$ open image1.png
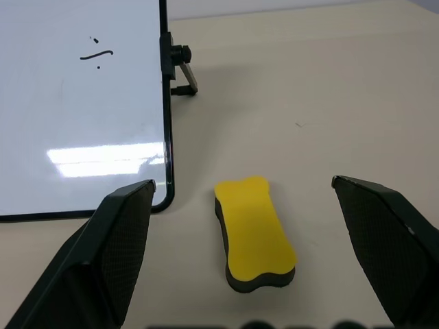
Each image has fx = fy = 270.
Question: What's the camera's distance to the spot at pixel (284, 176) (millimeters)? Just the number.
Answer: 206

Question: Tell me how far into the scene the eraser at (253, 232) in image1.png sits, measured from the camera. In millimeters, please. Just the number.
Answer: 153

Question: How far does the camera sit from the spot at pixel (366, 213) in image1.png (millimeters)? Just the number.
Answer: 81

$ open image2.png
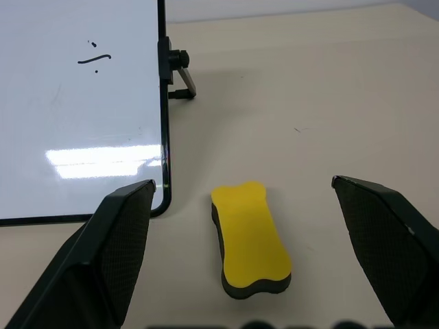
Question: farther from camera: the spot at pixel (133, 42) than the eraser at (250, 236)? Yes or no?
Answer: yes

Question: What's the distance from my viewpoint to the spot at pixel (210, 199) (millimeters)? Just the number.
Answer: 198

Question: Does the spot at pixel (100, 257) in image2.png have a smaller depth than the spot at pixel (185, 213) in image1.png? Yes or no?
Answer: yes

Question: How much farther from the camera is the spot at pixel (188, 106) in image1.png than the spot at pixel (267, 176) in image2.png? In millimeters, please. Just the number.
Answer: 63

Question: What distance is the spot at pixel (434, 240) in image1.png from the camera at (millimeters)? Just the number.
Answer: 62

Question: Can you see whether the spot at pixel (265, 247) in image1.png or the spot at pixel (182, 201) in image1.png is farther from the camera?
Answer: spot at pixel (182, 201) in image1.png

